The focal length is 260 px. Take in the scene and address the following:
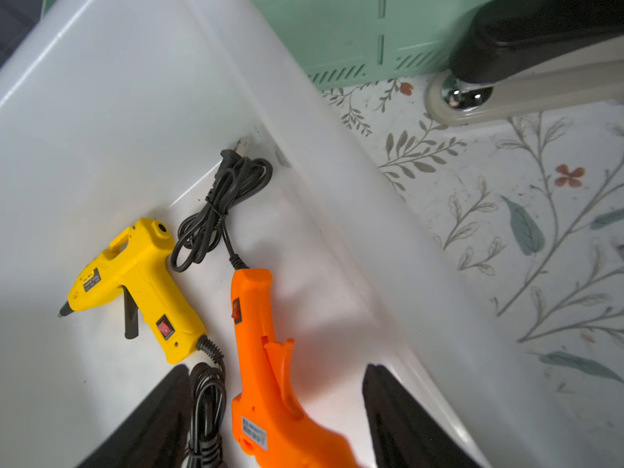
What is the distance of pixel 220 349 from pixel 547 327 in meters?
0.207

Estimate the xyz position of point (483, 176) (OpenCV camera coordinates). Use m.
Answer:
(0.109, -0.034, 0.182)

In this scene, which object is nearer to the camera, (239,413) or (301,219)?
(239,413)

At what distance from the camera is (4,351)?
0.186 meters

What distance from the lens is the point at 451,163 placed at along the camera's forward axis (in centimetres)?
18.7

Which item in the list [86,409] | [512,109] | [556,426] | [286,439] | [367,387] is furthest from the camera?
[86,409]

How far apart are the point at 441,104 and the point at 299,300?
15.7 centimetres

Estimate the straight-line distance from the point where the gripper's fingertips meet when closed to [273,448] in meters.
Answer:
0.058

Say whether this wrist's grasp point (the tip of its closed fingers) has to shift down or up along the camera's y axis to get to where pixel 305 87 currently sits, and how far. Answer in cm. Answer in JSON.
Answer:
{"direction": "up", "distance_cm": 9.0}

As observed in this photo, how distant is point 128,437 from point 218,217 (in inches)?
5.87

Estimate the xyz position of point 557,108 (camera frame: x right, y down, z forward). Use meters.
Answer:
(0.148, -0.072, 0.178)

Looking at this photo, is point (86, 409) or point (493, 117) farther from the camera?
point (86, 409)

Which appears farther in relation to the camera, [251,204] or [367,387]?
[251,204]

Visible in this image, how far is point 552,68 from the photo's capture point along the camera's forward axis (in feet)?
0.497

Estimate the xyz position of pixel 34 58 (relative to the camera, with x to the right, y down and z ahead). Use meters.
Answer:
(-0.137, -0.081, 0.112)

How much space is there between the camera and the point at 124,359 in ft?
0.714

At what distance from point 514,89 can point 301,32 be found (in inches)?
5.12

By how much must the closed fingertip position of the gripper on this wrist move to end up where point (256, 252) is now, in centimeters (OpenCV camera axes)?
(-3.4, -3.6, 10.7)

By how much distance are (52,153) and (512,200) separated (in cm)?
28.7

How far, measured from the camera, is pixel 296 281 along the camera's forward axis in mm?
192

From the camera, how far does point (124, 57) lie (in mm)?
129

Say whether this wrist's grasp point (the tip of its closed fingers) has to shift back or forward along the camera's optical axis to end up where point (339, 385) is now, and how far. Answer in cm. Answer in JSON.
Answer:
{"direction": "forward", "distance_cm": 8.0}

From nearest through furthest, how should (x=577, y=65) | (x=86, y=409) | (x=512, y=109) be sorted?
(x=577, y=65) → (x=512, y=109) → (x=86, y=409)

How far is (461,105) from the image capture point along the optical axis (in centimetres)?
17.9

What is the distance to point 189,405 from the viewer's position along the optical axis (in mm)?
89

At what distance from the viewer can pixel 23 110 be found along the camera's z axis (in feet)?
0.400

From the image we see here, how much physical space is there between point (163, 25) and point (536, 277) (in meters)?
0.243
